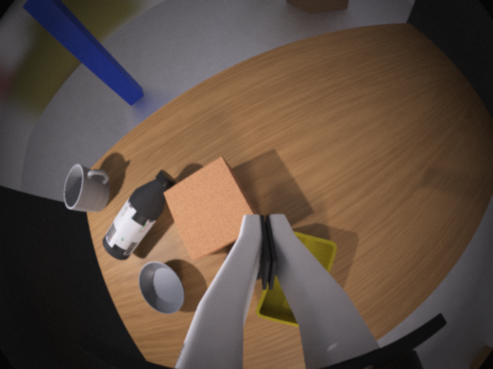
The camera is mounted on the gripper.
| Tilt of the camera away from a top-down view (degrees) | 16 |
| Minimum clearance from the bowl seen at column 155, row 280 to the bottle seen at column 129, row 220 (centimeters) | 3 |
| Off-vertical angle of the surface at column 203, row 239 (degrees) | 90 |
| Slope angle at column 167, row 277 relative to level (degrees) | 0 |
